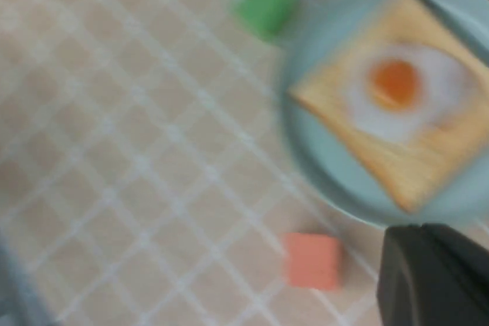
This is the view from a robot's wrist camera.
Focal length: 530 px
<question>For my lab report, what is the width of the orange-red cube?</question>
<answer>36 millimetres</answer>
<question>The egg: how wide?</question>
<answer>83 millimetres</answer>
